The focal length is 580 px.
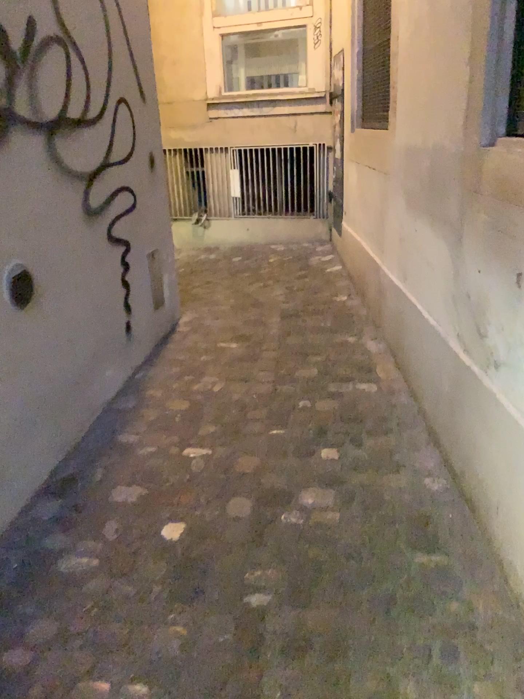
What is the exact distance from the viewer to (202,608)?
5.04 ft

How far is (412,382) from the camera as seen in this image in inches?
96.7

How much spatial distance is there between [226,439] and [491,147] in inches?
53.6

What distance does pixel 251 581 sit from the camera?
161 centimetres

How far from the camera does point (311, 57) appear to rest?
4.57 m

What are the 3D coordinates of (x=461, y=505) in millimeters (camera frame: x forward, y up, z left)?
(1804, -507, -623)

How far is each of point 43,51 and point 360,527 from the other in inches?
74.4

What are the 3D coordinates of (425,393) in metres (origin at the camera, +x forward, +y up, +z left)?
(2.25, -0.20, -0.64)

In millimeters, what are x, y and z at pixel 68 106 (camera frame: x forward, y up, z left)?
(2146, 870, 712)

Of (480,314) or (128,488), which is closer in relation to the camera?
(480,314)

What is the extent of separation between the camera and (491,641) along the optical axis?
1.39 m

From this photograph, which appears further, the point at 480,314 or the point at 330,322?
the point at 330,322

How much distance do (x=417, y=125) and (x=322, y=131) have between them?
8.74 feet

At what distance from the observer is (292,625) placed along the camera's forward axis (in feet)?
4.83

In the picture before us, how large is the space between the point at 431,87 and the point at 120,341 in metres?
1.64

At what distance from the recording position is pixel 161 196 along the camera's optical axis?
307 cm

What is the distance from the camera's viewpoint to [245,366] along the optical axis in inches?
110

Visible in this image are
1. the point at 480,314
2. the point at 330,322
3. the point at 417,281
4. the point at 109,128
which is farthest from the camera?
the point at 330,322

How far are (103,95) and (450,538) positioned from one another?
215 centimetres

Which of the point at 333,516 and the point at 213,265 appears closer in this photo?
the point at 333,516

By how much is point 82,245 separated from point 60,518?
102 centimetres

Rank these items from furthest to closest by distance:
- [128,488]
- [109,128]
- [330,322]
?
[330,322] → [109,128] → [128,488]

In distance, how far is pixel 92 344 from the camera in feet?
7.75
